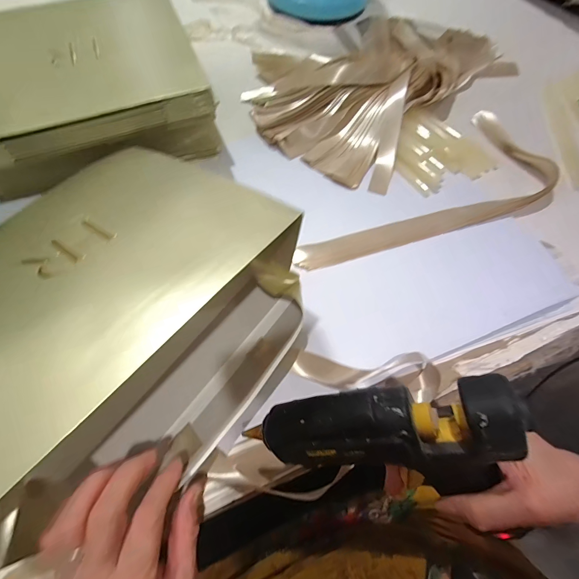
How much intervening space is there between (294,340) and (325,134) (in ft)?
1.111

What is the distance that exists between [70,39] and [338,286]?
497mm

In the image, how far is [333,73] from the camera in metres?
0.556

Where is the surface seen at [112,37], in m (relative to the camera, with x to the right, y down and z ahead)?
(-0.249, -0.353, 0.448)

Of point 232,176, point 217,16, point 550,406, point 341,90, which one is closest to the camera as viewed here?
point 232,176

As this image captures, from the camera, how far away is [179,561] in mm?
213

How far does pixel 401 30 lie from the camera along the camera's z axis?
2.204 feet

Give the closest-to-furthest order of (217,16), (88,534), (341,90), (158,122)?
(88,534) < (158,122) < (341,90) < (217,16)

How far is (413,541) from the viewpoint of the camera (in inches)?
12.41

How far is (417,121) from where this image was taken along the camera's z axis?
0.504 metres

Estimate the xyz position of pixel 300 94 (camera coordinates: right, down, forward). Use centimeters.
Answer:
(1.8, -32.6, 54.0)

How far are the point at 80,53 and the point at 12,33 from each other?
9.0 centimetres

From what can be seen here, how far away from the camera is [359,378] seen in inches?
12.69

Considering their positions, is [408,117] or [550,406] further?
[550,406]

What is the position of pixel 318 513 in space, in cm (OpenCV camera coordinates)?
(3.3, 26.1, 36.5)

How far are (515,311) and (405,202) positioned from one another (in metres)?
0.200

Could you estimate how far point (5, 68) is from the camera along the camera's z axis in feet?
1.314

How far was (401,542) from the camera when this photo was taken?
317 mm

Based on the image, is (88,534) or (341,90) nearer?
(88,534)

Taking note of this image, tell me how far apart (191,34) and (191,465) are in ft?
2.584

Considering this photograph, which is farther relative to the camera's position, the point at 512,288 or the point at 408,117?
the point at 408,117

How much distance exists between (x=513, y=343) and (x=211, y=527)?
1.302 feet

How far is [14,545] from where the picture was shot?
0.195 metres
